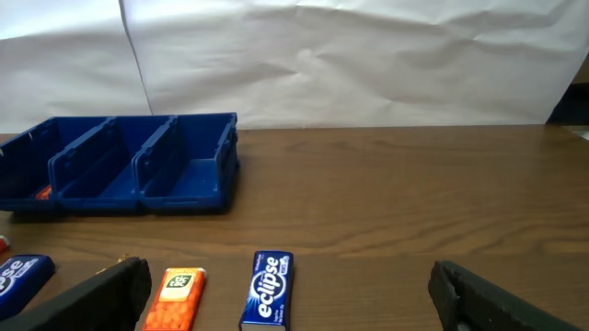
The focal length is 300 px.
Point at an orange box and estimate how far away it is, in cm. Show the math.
Pixel: (172, 311)
Endpoints: (157, 294), (197, 307)
Apparent size = √((197 − 157)² + (307 − 294)²) = 42 px
Actual size ≈ 3.8 cm
Depth = focal length × actual size ÷ apparent size = 300 × 3.8 ÷ 42 = 27.1 cm
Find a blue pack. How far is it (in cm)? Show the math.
Pixel: (264, 315)
Endpoints: (249, 289), (290, 293)
Apparent size = √((290 − 249)² + (293 − 289)²) = 41 px
Actual size ≈ 3.5 cm
Depth = focal length × actual size ÷ apparent size = 300 × 3.5 ÷ 41 = 25.6 cm
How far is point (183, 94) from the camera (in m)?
0.57
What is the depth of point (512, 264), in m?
0.31
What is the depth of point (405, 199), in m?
0.41
